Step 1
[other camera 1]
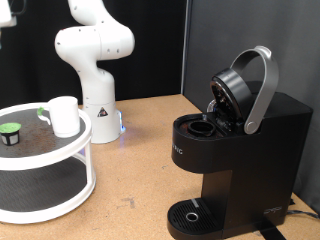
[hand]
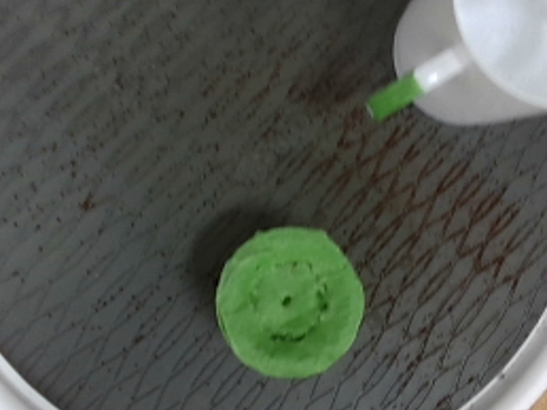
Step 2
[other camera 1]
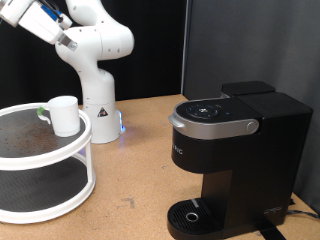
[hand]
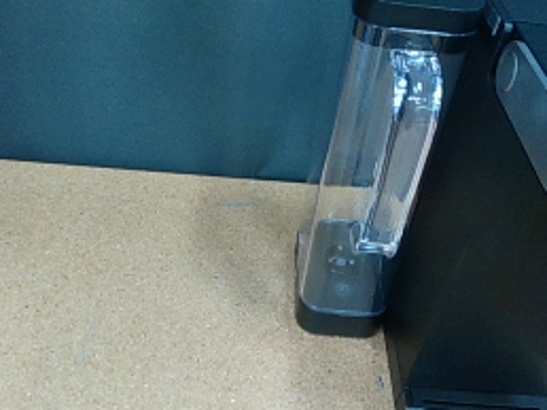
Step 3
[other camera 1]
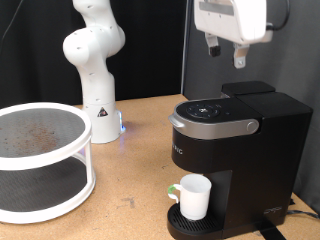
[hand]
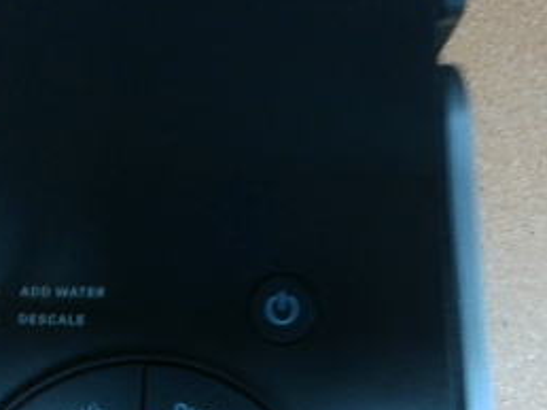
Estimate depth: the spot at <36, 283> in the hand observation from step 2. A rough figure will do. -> Around 575 millimetres
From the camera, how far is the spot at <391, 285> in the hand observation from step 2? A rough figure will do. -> Around 539 millimetres
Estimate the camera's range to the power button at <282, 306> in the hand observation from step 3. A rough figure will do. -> Around 115 millimetres
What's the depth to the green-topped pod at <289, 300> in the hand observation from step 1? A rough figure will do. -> Around 236 millimetres
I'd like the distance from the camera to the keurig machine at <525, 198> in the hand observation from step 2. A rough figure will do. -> Around 325 millimetres
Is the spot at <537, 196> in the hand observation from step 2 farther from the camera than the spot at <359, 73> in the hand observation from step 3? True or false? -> True
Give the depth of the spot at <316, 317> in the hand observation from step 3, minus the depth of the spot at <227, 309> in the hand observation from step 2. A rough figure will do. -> -462 millimetres
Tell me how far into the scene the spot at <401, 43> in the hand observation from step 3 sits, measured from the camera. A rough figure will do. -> Around 124 millimetres
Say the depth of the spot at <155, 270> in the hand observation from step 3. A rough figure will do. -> Around 117 millimetres
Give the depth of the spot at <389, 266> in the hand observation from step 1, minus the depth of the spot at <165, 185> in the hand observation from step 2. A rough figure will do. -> -420 millimetres
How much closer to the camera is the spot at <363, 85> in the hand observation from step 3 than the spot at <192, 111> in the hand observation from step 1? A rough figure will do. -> 143 millimetres
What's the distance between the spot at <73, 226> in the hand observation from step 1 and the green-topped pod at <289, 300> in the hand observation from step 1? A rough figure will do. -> Around 90 millimetres
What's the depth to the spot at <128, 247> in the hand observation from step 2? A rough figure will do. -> Around 620 millimetres
